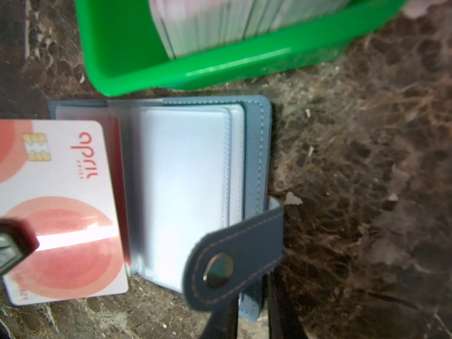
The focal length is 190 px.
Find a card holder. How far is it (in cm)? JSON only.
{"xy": [251, 246], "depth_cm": 6.6}
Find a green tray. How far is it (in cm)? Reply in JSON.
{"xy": [127, 63], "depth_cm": 7.3}
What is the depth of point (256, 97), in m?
0.084
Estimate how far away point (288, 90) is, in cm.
8.3
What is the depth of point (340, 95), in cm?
7.7
